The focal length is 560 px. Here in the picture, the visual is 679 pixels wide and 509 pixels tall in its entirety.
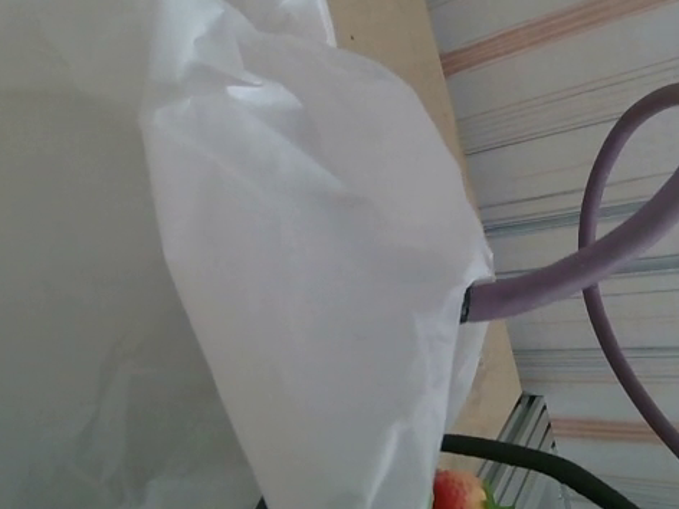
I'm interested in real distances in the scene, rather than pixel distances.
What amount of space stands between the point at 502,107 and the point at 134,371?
0.58 metres

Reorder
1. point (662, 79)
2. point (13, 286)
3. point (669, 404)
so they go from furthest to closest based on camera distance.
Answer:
point (669, 404) → point (662, 79) → point (13, 286)

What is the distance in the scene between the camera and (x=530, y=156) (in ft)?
2.31

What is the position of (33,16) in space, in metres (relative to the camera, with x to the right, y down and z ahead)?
(-0.145, -0.113, 0.257)

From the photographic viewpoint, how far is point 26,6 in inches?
10.04

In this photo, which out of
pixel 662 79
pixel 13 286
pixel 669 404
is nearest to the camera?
pixel 13 286

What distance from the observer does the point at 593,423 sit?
77.7 centimetres

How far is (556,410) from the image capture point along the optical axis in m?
0.80

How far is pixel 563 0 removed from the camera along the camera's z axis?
24.80 inches

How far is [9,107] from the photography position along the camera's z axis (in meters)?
0.25

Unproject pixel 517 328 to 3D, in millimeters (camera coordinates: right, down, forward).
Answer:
(246, 103, 788)

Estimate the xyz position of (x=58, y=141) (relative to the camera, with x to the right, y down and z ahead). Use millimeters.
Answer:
(-135, -54, 263)

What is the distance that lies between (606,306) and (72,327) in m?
0.65

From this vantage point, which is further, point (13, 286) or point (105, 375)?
point (105, 375)

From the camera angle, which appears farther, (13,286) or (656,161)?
(656,161)

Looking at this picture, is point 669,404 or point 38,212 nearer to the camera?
point 38,212

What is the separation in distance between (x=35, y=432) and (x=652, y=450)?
0.76m

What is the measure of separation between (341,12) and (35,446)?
1.364 ft

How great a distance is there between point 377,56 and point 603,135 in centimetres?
29.8

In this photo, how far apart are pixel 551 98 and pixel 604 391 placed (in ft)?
1.28

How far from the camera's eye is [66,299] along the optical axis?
26.0cm

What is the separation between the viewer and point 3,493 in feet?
0.76

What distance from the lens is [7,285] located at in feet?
0.79
